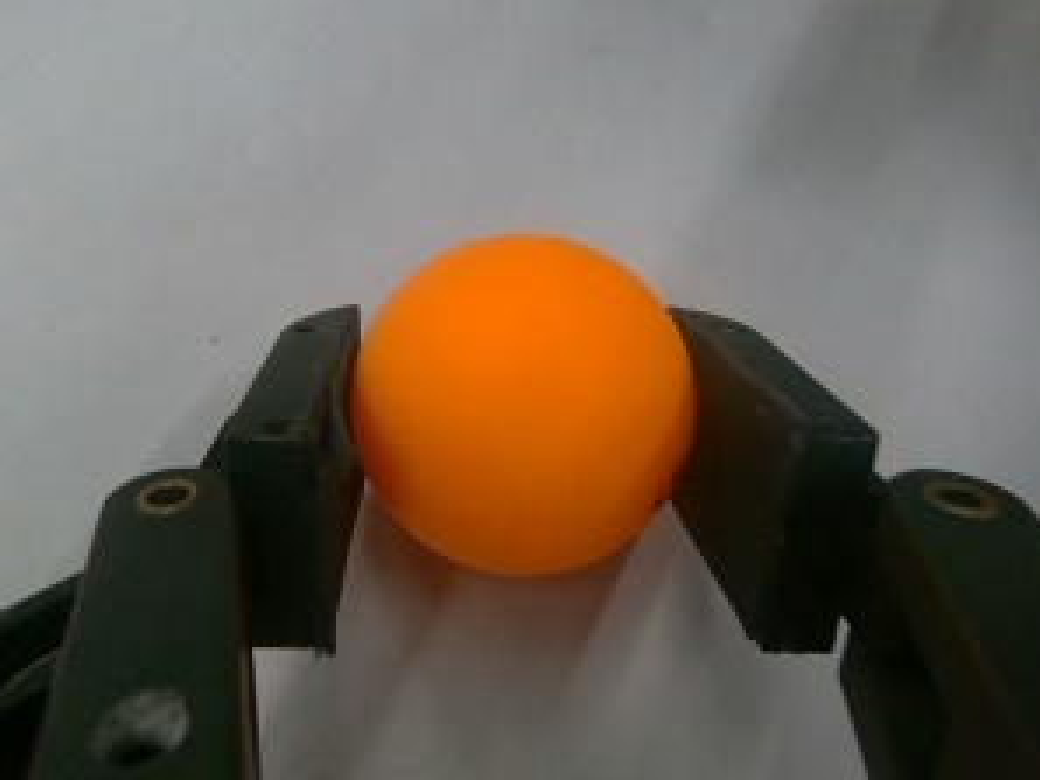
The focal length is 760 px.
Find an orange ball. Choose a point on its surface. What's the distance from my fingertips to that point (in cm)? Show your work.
Where the fingertips would meet: pixel (502, 374), depth ≈ 11.2 cm
Orange ball: pixel (523, 396), depth ≈ 6.6 cm
Forward = object depth − fingertip depth = 6.6 − 11.2 = -4.6 cm
Right of the fingertips ≈ -0.2 cm
Down from the fingertips ≈ 0.1 cm
Distance = √(forward² + right² + down²) = √((-4.6)² + (-0.2)² + 0.1²) = 4.6 cm
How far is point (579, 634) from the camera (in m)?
0.101
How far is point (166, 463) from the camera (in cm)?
11.1
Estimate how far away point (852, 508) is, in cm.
6.8
